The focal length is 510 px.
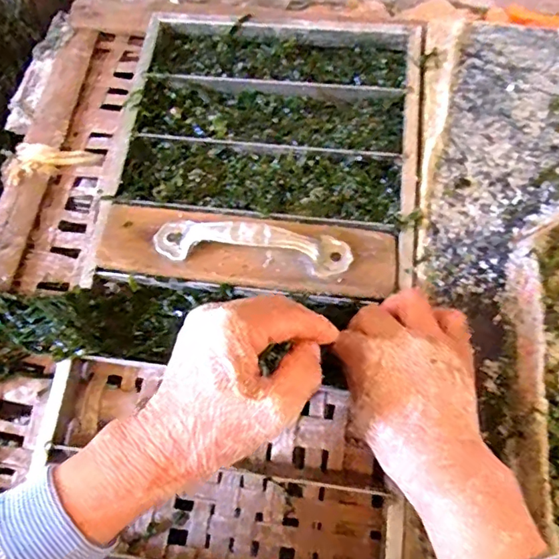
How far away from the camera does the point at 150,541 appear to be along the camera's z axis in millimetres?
343

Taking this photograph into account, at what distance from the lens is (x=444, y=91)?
0.432 metres

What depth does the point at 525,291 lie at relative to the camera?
13.95 inches

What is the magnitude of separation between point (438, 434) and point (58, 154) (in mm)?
385

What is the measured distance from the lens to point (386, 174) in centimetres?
41.5

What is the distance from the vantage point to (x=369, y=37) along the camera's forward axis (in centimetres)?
46.9

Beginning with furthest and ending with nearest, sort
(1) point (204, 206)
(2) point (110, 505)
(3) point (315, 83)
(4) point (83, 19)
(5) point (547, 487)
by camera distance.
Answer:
1. (4) point (83, 19)
2. (3) point (315, 83)
3. (1) point (204, 206)
4. (5) point (547, 487)
5. (2) point (110, 505)

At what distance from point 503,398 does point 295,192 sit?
216 millimetres

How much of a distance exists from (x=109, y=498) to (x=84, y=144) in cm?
33.6

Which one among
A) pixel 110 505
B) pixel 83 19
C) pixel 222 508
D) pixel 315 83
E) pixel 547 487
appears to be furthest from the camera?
pixel 83 19

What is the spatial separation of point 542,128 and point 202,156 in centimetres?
28.4

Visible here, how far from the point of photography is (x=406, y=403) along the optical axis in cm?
28.2

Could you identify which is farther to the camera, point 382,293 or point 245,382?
point 382,293

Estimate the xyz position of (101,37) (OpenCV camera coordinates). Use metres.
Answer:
(-0.177, -0.241, 0.511)

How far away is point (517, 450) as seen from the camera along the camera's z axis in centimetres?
32.7

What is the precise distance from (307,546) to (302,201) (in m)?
0.251

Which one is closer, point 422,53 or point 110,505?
point 110,505

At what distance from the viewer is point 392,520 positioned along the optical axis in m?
0.318

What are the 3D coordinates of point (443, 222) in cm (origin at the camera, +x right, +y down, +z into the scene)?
(12.5, -4.3, 39.1)

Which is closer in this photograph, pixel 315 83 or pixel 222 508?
pixel 222 508

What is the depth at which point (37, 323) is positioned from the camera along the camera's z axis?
36.6 cm

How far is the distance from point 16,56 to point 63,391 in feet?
1.721

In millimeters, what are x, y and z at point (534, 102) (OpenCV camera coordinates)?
(215, -149, 433)
